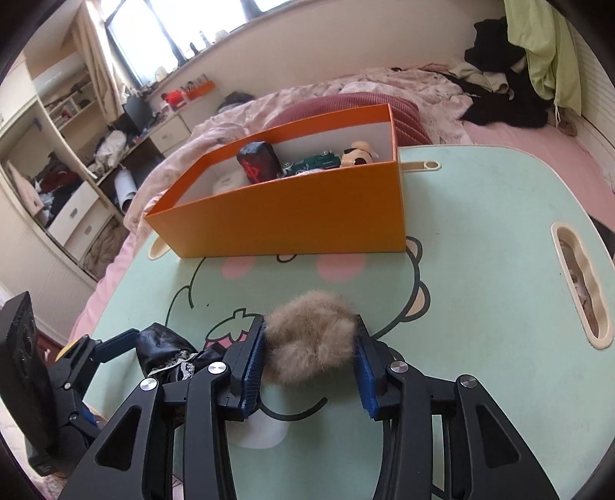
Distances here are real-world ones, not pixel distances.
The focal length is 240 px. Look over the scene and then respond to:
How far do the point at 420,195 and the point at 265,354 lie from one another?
0.19 meters

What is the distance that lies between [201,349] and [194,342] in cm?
1.2

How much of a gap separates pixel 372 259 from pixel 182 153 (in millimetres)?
591

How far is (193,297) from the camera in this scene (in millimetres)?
205

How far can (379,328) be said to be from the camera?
13.6cm

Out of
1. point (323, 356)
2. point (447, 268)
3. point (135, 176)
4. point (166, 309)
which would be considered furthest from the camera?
point (135, 176)

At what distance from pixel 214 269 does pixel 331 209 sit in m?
0.13

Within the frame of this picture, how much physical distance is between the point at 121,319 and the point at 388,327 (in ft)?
0.97

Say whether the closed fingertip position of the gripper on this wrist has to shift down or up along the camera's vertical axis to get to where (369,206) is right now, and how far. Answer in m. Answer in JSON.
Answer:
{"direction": "up", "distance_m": 0.071}

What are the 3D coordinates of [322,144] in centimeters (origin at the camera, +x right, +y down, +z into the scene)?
(1.9, -12.9, 23.4)

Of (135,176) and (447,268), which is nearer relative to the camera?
(447,268)

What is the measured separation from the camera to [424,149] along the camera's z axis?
0.24 m

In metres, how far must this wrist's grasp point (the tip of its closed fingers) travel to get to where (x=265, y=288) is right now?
0.07

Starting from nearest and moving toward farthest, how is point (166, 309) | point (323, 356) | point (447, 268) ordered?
point (323, 356), point (447, 268), point (166, 309)

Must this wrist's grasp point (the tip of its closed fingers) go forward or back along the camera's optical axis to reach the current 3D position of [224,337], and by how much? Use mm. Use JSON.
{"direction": "forward", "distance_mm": 36}

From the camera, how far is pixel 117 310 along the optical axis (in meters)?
0.24

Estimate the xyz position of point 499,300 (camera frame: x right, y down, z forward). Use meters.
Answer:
(0.128, 0.024, 0.116)

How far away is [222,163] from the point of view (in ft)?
0.92

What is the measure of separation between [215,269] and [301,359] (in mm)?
153

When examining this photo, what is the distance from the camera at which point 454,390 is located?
6.0 centimetres

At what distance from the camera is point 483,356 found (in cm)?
10.1

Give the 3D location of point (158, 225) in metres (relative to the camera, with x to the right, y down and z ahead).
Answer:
(-0.149, -0.039, 0.207)

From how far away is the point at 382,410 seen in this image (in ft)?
0.20

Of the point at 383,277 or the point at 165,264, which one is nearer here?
the point at 383,277

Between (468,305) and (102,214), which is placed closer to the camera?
(468,305)

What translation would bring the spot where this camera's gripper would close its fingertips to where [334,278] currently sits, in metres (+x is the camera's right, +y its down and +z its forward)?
(0.020, -0.025, 0.040)

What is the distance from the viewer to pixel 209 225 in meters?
0.19
